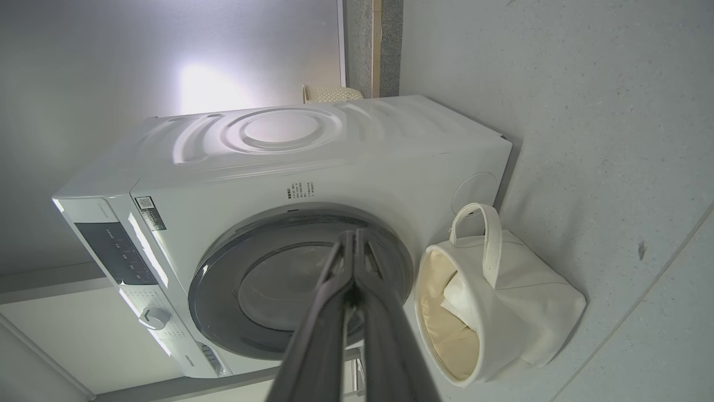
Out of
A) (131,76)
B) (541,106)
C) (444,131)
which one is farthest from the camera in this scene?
(131,76)

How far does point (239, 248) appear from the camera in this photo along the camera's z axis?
1.621 feet

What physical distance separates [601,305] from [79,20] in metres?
1.763

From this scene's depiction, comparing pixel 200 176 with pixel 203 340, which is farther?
pixel 203 340

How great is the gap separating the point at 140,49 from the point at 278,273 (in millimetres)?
1156

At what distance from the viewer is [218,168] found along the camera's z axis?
1.530 feet

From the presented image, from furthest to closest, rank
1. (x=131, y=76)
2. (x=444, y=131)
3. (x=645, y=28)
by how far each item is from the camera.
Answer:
(x=131, y=76)
(x=444, y=131)
(x=645, y=28)

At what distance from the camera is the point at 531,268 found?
51.3cm

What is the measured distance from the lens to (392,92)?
1.109m

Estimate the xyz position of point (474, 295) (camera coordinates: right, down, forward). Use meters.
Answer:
(0.196, 0.155, 0.447)

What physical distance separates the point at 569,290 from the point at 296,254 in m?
0.517

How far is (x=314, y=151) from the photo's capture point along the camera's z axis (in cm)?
53.0

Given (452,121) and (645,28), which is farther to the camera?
(452,121)

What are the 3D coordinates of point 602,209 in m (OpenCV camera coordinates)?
(0.395, 0.014, 0.425)

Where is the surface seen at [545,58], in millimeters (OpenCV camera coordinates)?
(355, -264, 496)

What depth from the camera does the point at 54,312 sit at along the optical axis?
4.362ft

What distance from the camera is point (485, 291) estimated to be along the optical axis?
45.0 centimetres

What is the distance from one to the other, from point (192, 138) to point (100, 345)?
1775 mm

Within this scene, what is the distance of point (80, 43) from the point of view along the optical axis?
1.002m

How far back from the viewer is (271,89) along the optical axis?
1.300 m

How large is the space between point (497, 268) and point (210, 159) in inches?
20.70

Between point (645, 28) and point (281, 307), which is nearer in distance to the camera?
point (645, 28)

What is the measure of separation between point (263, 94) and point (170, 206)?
3.295 feet
